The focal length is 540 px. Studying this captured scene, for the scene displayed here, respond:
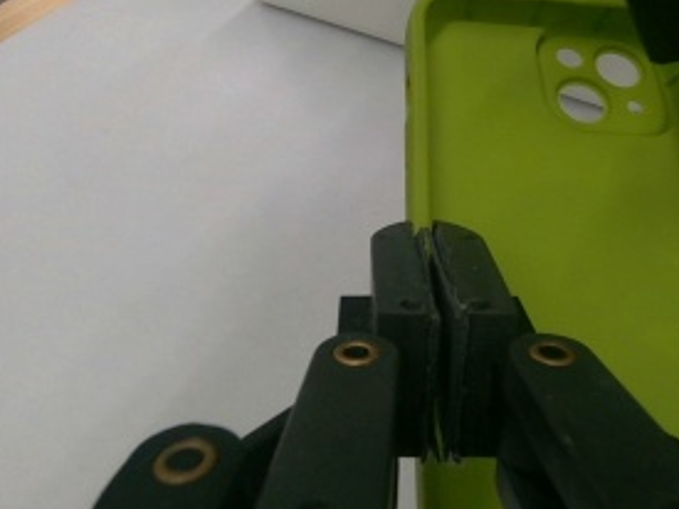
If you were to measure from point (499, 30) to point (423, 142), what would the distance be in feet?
0.181

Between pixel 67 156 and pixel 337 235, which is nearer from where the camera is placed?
pixel 337 235

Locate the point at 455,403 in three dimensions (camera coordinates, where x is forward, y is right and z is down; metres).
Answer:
(0.077, 0.017, 0.021)

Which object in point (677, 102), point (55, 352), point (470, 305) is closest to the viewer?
point (470, 305)

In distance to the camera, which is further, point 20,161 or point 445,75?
point 20,161

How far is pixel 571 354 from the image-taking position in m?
0.068

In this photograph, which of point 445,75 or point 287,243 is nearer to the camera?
point 445,75

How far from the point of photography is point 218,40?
13.43 inches

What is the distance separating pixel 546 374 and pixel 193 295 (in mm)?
192

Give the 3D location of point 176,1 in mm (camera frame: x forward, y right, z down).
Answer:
(376, -114, -178)

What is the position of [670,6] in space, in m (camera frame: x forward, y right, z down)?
(0.088, 0.057, -0.043)

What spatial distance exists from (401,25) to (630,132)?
0.200 meters

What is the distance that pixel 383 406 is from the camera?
61 millimetres

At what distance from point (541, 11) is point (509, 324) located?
9.9 cm

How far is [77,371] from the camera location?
0.730 feet

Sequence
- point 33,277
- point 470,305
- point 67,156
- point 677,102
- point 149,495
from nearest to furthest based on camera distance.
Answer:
point 149,495
point 470,305
point 677,102
point 33,277
point 67,156

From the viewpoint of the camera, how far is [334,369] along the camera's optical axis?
0.221 feet

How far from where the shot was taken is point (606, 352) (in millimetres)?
98

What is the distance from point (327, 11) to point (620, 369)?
0.940 feet

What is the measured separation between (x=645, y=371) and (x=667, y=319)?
12 millimetres

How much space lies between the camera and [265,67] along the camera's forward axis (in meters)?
0.319

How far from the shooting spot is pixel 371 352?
0.071 metres

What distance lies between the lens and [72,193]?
281 mm
